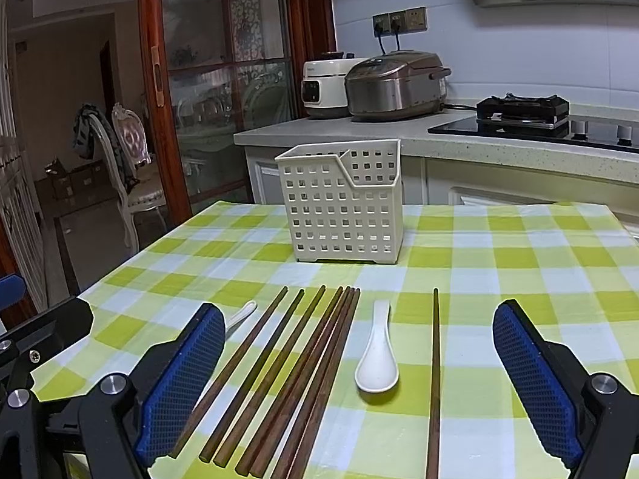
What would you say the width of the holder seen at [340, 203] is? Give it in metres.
Around 0.149 m, I'd say.
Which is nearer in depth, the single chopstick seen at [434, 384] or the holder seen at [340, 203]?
Looks like the single chopstick.
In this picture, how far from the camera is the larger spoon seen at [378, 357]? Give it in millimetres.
The larger spoon seen at [378, 357] sits about 291 mm away.
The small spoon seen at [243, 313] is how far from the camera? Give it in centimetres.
It's roughly 39.7 cm from the lens.
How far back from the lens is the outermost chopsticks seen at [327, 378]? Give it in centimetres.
Maybe 29.5 cm.
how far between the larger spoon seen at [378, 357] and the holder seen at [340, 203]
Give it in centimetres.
Approximately 21.6 cm.
